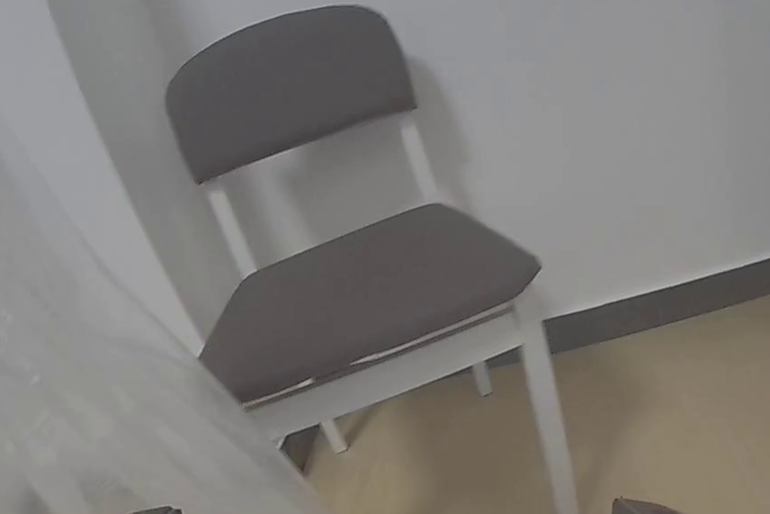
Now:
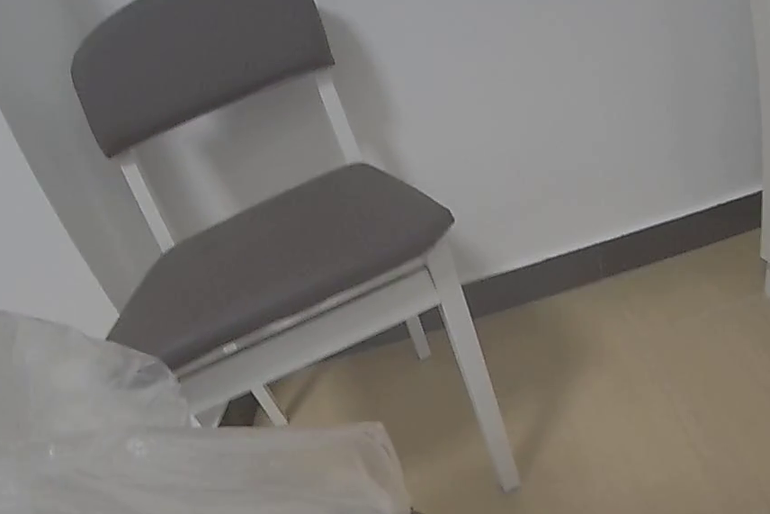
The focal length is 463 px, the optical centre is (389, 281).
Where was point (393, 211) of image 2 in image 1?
[481, 256]
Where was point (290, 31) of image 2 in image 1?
[378, 76]
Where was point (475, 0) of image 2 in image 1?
[551, 50]
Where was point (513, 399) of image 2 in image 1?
[572, 439]
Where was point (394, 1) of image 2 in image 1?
[474, 48]
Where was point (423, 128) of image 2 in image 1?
[496, 171]
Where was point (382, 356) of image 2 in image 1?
[442, 389]
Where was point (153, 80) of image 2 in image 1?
[245, 114]
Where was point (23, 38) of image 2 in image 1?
[118, 64]
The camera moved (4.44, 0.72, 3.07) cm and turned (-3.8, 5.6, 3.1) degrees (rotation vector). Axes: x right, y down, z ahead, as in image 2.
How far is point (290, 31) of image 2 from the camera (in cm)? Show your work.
Same point in image 1: (378, 76)
Lens distortion: too large to triangulate
Depth ≈ 62.7 cm
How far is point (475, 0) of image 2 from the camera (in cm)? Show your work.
Same point in image 1: (551, 50)
Lens distortion: too large to triangulate
Depth ≈ 70.3 cm
